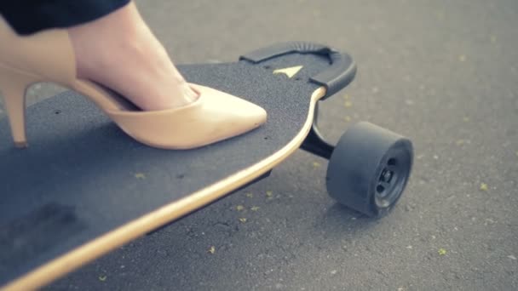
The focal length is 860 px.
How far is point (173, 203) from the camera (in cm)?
74.4
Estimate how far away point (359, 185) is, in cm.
88.7
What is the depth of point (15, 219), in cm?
73.0
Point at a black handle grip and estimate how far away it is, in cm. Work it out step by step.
Pixel: (323, 78)
Endpoints: (242, 55), (354, 74)
Apparent size = √((354 − 242)² + (74 − 55)²) = 114 px
Real size ≈ 13.0 cm
Distance = focal length × real size ÷ apparent size = 860 × 13.0 ÷ 114 = 98.1 cm
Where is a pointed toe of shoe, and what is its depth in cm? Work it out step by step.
Pixel: (193, 122)
Endpoints: (122, 128), (265, 111)
Apparent size = √((265 − 122)² + (128 − 111)²) = 144 px
Real size ≈ 13.5 cm
Distance = focal length × real size ÷ apparent size = 860 × 13.5 ÷ 144 = 80.6 cm
